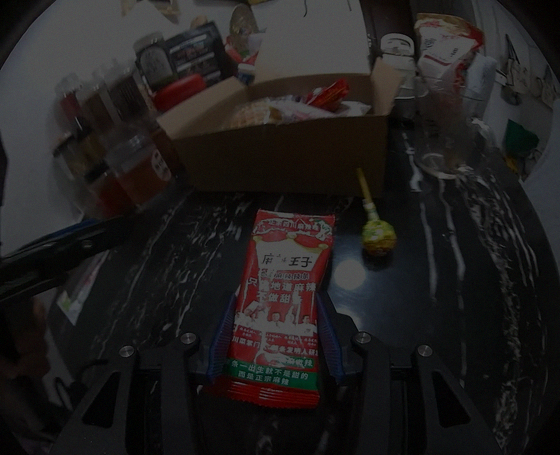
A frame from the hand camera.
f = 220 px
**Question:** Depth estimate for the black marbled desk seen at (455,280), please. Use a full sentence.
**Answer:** The range from the camera to the black marbled desk seen at (455,280) is 124 mm.

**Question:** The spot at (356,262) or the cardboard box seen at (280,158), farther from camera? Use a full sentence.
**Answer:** Out of the spot at (356,262) and the cardboard box seen at (280,158), the one further from the camera is the cardboard box seen at (280,158).

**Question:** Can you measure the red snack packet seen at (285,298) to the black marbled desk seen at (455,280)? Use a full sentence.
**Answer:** Measured in 3D, the distance from the red snack packet seen at (285,298) to the black marbled desk seen at (455,280) is 137 mm.

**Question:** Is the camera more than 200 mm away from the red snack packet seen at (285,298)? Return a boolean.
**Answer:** false

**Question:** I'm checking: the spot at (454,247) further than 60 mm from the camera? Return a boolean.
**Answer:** true

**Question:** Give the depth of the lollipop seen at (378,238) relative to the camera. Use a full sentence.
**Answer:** In this image, the depth of the lollipop seen at (378,238) is roughly 144 mm.

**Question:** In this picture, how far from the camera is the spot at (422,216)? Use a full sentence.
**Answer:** The distance from the camera to the spot at (422,216) is 170 mm.

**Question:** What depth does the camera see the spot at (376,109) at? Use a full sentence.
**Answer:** Seen from the camera, the spot at (376,109) lies at a depth of 248 mm.

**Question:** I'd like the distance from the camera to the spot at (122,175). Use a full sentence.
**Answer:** The scene depth at the spot at (122,175) is 249 mm.

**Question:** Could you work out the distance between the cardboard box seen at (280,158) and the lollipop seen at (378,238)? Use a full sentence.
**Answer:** The vector from the cardboard box seen at (280,158) to the lollipop seen at (378,238) has a length of 114 mm.

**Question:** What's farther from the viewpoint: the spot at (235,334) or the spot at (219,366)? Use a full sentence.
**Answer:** Between the spot at (235,334) and the spot at (219,366), the more distant from the lens is the spot at (235,334).

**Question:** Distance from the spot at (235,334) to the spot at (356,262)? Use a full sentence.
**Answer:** The actual distance between the spot at (356,262) and the spot at (235,334) is close to 107 mm.

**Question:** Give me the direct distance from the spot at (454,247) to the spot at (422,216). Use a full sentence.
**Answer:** From the spot at (454,247) to the spot at (422,216) it is 44 mm.

